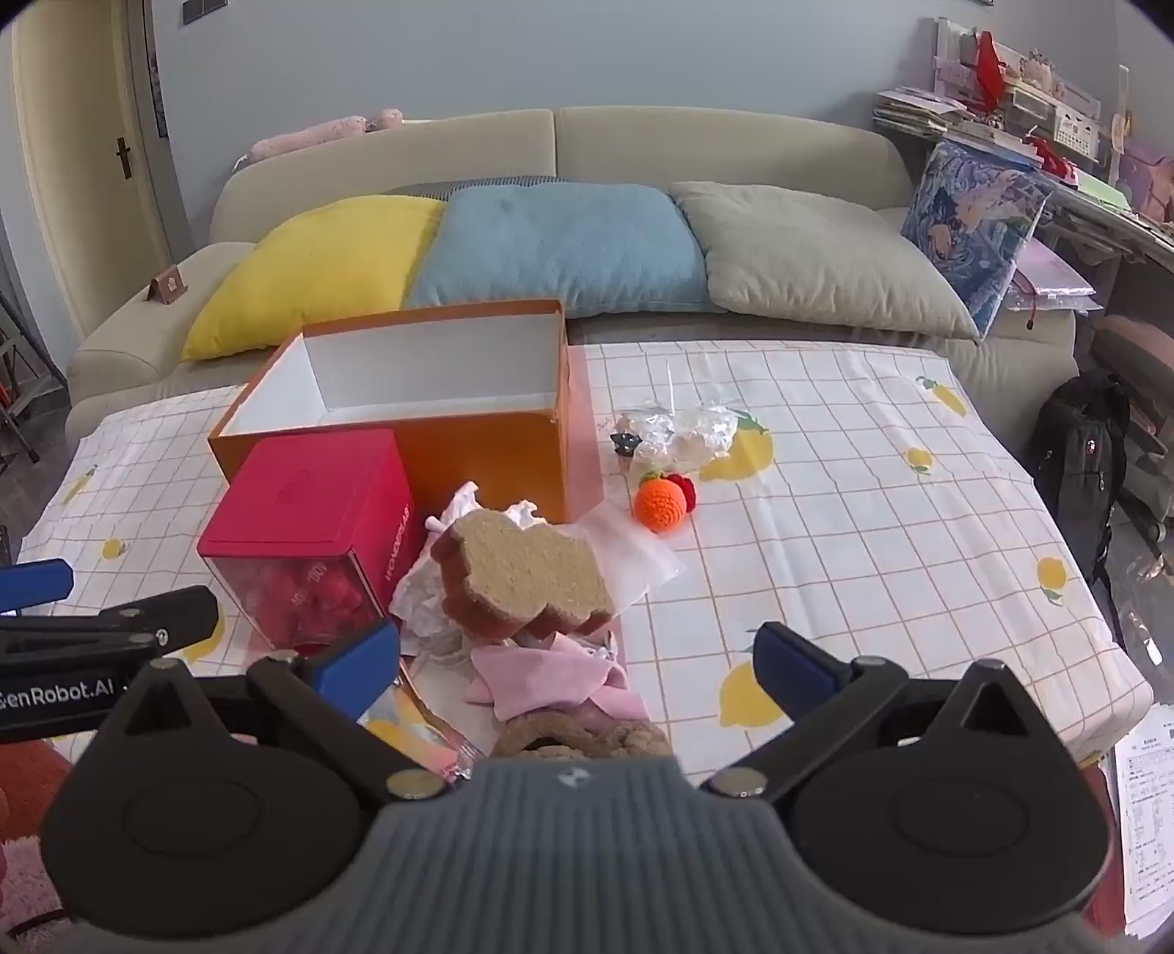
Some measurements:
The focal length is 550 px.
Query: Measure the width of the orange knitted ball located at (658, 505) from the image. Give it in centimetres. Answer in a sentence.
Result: Side to side, the width of the orange knitted ball located at (658, 505) is about 4.1 cm.
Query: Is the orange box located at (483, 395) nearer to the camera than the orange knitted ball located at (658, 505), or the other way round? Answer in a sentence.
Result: Between the orange knitted ball located at (658, 505) and the orange box located at (483, 395), the one more in the foreground is the orange knitted ball.
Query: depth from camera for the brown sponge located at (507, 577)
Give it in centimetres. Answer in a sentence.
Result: The brown sponge located at (507, 577) appears at a camera distance of 30.8 cm.
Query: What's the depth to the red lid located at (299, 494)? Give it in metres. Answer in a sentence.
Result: Measured from the camera, the red lid located at (299, 494) is 0.315 m away.
